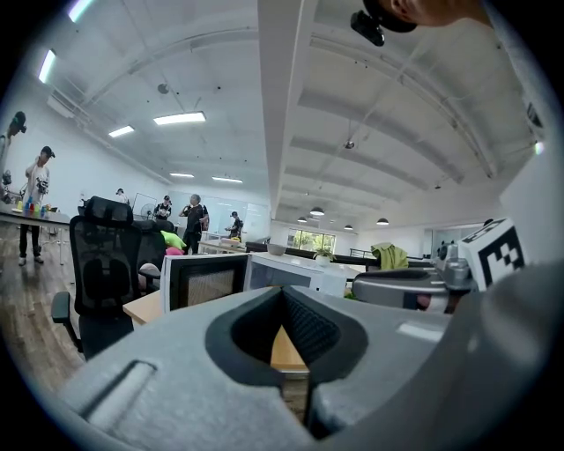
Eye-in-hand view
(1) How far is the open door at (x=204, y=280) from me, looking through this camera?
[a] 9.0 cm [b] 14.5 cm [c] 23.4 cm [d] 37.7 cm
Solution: d
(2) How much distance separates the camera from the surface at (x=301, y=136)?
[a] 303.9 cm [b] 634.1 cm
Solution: a
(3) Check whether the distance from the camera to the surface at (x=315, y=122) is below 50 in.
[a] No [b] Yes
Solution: a
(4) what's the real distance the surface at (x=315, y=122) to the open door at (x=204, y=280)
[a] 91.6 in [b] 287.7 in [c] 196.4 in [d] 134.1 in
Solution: d
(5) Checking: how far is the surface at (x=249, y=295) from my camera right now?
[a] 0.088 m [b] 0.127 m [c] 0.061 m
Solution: a
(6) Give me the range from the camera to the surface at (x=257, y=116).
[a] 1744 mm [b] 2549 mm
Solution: b
